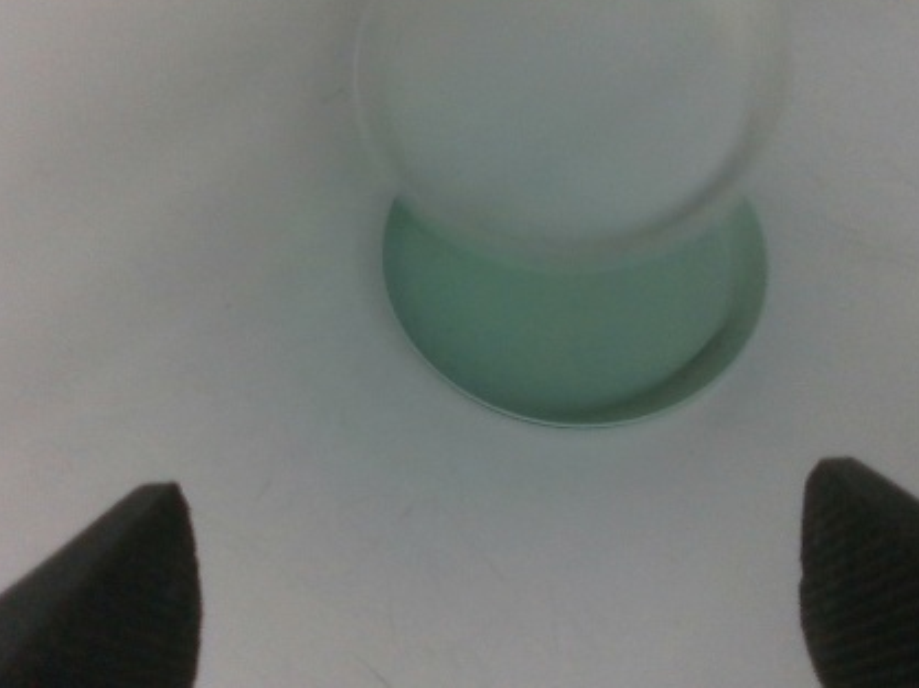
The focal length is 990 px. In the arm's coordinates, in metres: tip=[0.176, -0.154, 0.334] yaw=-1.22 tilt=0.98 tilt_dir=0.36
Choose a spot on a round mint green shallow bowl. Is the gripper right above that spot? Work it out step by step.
Round mint green shallow bowl: pixel (577, 337)
Going straight down, the gripper lands: below the picture
Gap right in the picture ≈ 0.035 m
Gap up in the picture ≈ 0.207 m
Picture right, in the arm's axes = (cos(yaw), sin(yaw)) = (cos(-1.22), sin(-1.22)) = (0.344, -0.939)
Picture up, in the arm's axes = (-sin(yaw), cos(yaw)) = (0.939, 0.344)
Move = gap right × picture right + gap up × picture up = 0.035 × (0.344, -0.939) + 0.207 × (0.939, 0.344) = (0.206, 0.038) m
Target = tip + move = (0.176, -0.154) + (0.206, 0.038) = (0.382, -0.116) m
Distance to move = √(0.206² + 0.038²) = 0.209 m
Lined up (within 0.02 m)? 0.209 ≥ 0.02, so no
